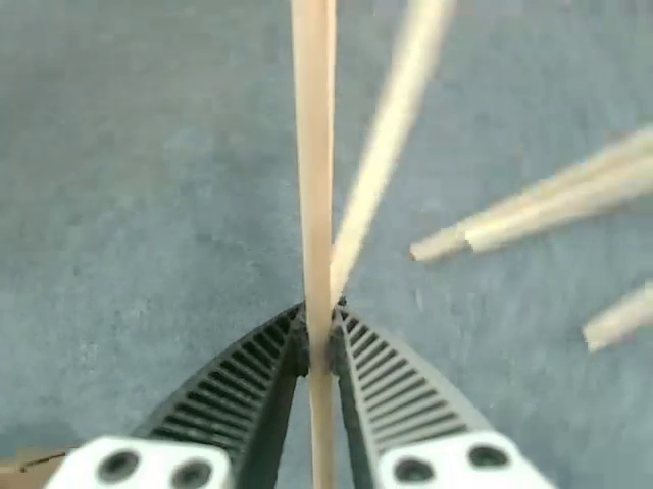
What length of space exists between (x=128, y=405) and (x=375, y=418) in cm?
30.8

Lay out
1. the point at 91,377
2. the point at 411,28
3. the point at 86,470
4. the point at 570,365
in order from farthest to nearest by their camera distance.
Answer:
1. the point at 91,377
2. the point at 411,28
3. the point at 570,365
4. the point at 86,470

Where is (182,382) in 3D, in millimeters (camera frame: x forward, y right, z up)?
(314, -98, -94)

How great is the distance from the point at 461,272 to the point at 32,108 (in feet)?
1.339

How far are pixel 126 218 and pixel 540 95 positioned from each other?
290 millimetres

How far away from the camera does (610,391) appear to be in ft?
0.637

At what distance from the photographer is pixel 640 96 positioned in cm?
19.1

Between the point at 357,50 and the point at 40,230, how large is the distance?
0.320 m

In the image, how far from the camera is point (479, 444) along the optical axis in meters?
0.075

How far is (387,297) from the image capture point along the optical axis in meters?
0.245

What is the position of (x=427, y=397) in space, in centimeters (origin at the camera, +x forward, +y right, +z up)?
(8.9, 2.0, -3.0)

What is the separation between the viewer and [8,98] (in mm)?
439

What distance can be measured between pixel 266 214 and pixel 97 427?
222 mm

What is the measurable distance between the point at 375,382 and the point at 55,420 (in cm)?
38.8

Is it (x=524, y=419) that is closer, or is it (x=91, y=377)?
(x=524, y=419)

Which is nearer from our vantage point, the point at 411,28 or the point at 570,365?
the point at 570,365

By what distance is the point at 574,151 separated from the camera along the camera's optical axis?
0.203 metres

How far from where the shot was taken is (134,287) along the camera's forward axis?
342 mm

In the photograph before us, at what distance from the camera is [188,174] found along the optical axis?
0.321 m

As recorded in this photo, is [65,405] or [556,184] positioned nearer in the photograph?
[556,184]

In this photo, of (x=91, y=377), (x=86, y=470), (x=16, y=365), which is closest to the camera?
(x=86, y=470)

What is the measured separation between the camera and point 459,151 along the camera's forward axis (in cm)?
22.8

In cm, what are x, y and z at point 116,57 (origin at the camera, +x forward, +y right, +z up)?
(36.1, -16.3, 14.6)
